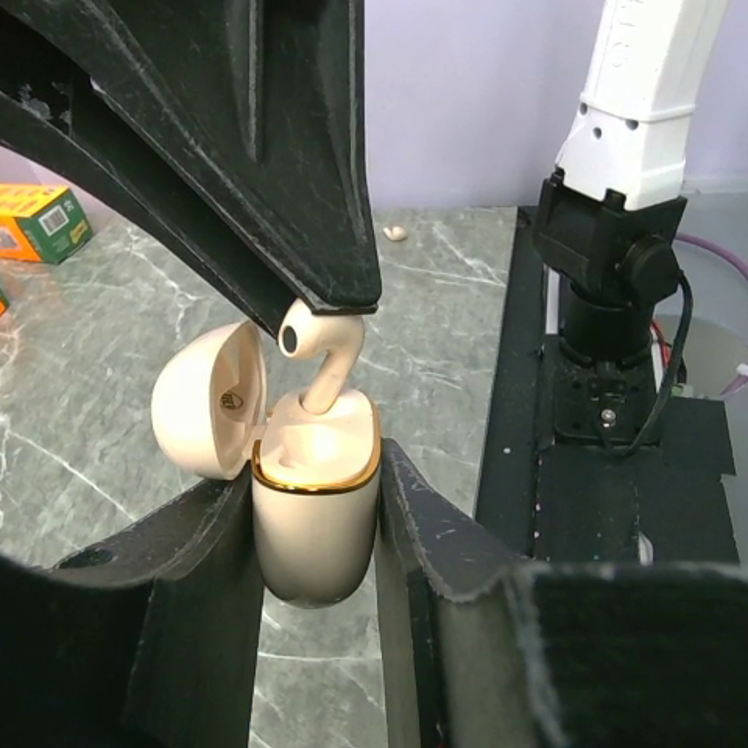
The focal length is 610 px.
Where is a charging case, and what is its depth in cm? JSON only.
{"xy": [315, 463], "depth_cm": 10.5}
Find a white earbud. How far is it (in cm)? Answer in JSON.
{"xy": [309, 334], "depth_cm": 12.0}
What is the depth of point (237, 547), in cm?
10.0
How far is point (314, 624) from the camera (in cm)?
36.6
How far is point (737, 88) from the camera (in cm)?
58.6
